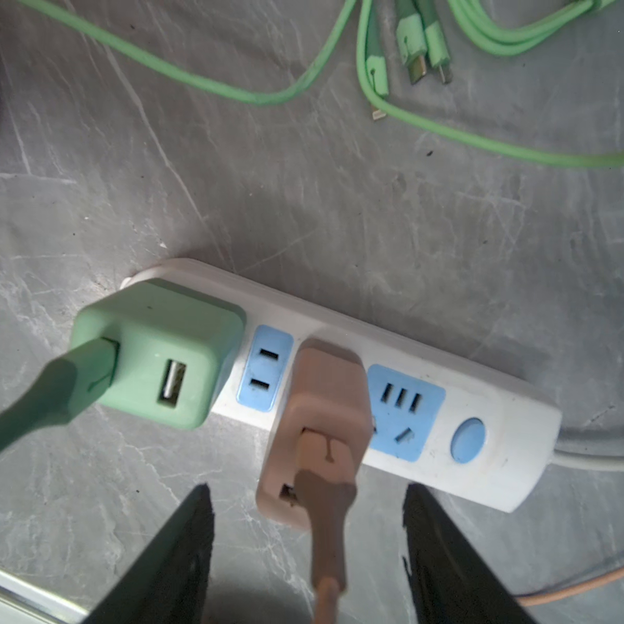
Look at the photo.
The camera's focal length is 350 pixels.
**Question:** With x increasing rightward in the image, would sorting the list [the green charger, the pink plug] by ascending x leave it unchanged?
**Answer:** yes

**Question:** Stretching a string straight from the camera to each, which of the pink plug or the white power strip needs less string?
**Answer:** the pink plug

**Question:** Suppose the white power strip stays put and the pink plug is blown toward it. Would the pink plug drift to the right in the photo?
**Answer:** yes

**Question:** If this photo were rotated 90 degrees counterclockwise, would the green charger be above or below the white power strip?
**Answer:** below

